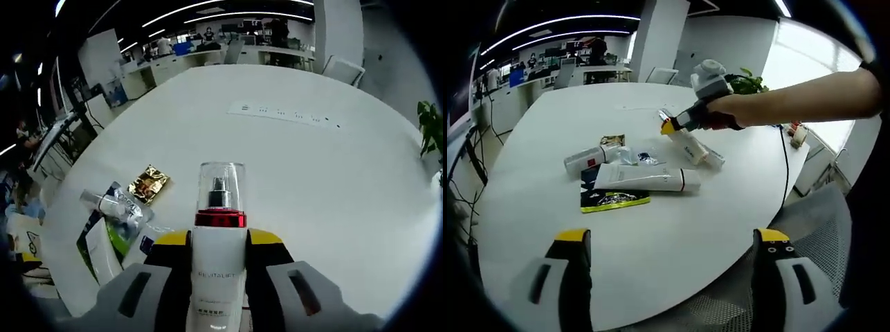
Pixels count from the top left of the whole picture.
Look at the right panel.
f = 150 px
The surface at (x=640, y=260) and the tabletop located at (x=675, y=228) are 76 mm apart.
Measured point to point, the surface at (x=665, y=108) and the surface at (x=709, y=156) are 383 mm apart.
Measured from the camera, the surface at (x=665, y=108) is 621 mm away.
The straight-line distance between the surface at (x=568, y=214) and the surface at (x=737, y=183) is 360 mm.
The tabletop located at (x=675, y=228) appears at a camera distance of 214 mm.
The estimated depth of the surface at (x=640, y=260) from the camera is 164 mm.
Of the surface at (x=709, y=156) and the surface at (x=568, y=214), the one in front from the camera's view is the surface at (x=568, y=214).
For the surface at (x=768, y=180) versus the surface at (x=625, y=237), the deeper object is the surface at (x=768, y=180).
